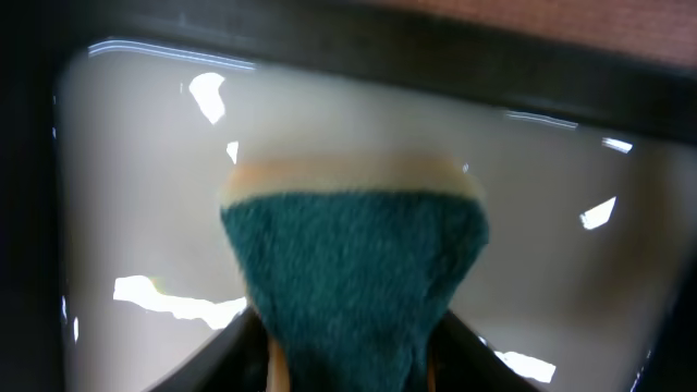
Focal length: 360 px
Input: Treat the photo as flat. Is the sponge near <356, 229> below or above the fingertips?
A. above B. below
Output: A
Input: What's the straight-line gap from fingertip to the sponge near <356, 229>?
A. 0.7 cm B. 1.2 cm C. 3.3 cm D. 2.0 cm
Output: C
